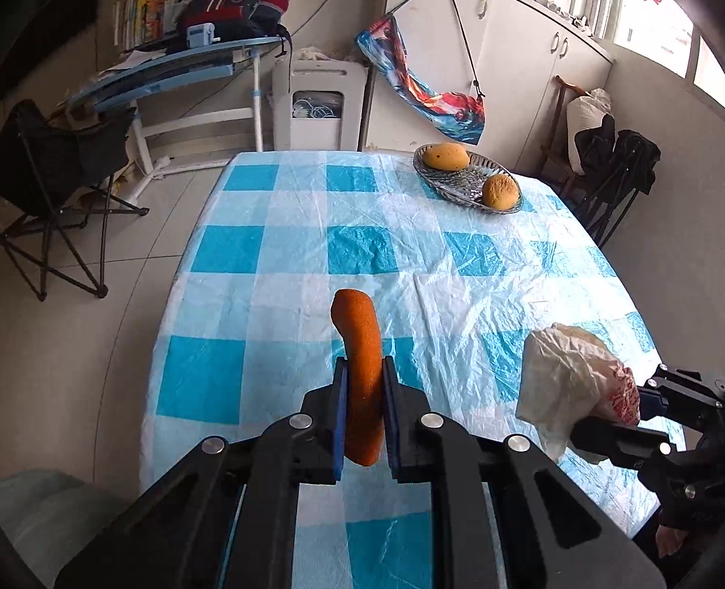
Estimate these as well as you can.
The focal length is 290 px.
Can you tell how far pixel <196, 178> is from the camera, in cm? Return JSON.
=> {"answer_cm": 101.3}
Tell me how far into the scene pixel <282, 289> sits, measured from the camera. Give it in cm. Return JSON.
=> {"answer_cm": 19.7}
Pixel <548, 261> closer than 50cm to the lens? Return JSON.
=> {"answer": true}
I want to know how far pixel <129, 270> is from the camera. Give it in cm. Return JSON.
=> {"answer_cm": 68.9}
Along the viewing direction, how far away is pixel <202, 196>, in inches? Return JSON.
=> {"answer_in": 37.1}
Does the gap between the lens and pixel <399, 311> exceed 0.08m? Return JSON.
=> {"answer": true}
